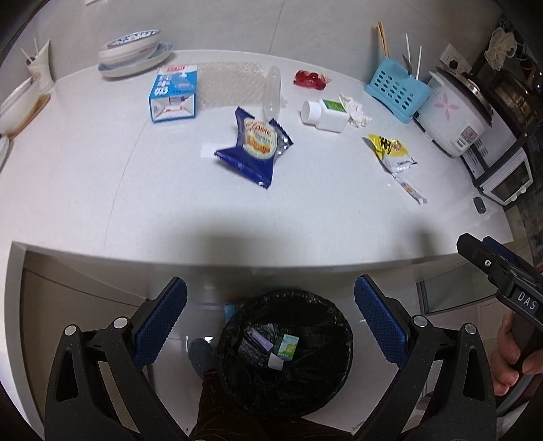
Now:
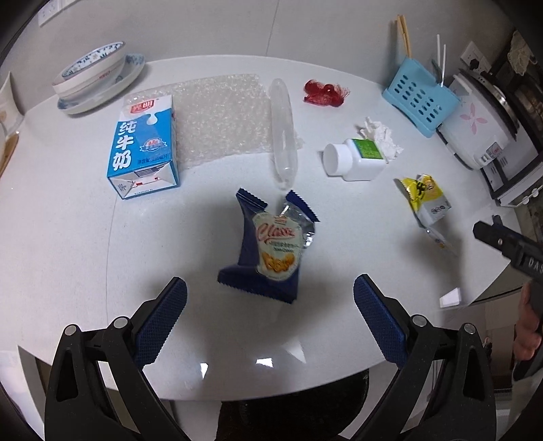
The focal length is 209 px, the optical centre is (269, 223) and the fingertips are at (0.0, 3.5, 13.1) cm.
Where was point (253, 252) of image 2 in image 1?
[241, 137]
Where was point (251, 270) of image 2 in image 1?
[239, 148]
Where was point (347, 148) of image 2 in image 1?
[318, 103]
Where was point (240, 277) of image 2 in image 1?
[231, 156]
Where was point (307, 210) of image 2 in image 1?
[284, 134]
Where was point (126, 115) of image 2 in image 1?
[164, 72]
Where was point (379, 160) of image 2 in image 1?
[343, 112]
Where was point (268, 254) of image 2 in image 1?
[251, 136]
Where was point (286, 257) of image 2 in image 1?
[264, 145]
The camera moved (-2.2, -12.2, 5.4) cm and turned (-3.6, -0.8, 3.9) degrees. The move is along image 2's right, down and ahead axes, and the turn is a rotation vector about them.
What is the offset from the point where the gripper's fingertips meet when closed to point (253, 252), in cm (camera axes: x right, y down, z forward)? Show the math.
Same point in image 1: (241, 137)
Lens distortion: small
Without the rotation = (241, 137) rotated by (3.6, 0.8, -3.9) degrees = (237, 124)
Shift in y = 124 - 252 = -128 px
Pixels from centre = 124 - 223 = -99 px
Depth = (focal length * move down - pixels from centre * move ahead) / shift = (209 * (-12.2) - (-99) * 5.4) / (-128) = (-2549.8 - (-534.6)) / (-128) = -2015.2 / (-128) = 15.7 cm
Right of the camera = (x - centre x) * depth / focal length = (253 - 269) * 15.7 / 209 = -1.2 cm
Down from the camera = (y - centre y) * depth / focal length = (252 - 223) * 15.7 / 209 = 2.2 cm
Offset = (right, down, depth) - fingertips = (-1.2, 2.2, 15.7) - (0.0, 3.5, 13.1) = (-1.2, -1.3, 2.6) cm
Between the fingers? no
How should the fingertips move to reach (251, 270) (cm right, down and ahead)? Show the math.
Same point in image 1: (239, 148)
Lens distortion: small
Without the rotation = (239, 148) rotated by (3.6, 0.8, -3.9) degrees = (236, 135)
Shift in y = 135 - 270 = -135 px
Pixels from centre = 135 - 223 = -88 px
Depth = (focal length * move down - pixels from centre * move ahead) / shift = (209 * (-12.2) - (-88) * 5.4) / (-135) = (-2549.8 - (-475.2)) / (-135) = -2074.6 / (-135) = 15.4 cm
Right of the camera = (x - centre x) * depth / focal length = (251 - 269) * 15.4 / 209 = -1.3 cm
Down from the camera = (y - centre y) * depth / focal length = (270 - 223) * 15.4 / 209 = 3.5 cm
Offset = (right, down, depth) - fingertips = (-1.3, 3.5, 15.4) - (0.0, 3.5, 13.1) = (-1.3, 0.0, 2.3) cm
Between the fingers? no
